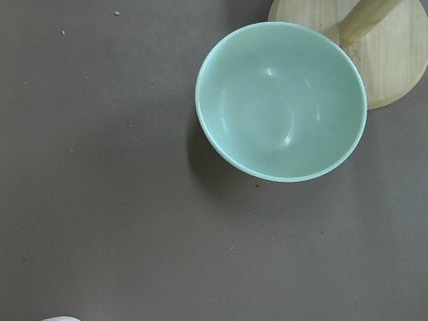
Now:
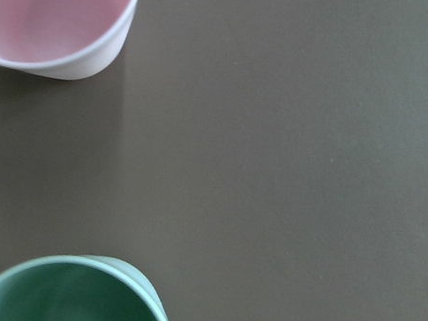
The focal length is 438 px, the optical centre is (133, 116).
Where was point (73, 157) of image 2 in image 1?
out of view
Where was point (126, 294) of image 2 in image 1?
out of view
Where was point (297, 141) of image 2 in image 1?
out of view
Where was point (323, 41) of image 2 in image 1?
out of view
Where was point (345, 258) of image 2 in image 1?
out of view
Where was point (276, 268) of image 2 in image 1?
out of view
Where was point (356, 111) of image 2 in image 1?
out of view
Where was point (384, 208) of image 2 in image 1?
out of view
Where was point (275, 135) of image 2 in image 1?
out of view
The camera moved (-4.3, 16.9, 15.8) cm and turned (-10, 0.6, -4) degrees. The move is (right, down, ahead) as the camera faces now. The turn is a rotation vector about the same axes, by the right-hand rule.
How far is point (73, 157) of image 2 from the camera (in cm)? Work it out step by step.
In image 1: out of view, so can't triangulate
Depth ≈ 22.1 cm
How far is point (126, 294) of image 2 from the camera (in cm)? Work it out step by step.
In image 1: out of view, so can't triangulate
Depth ≈ 21.8 cm
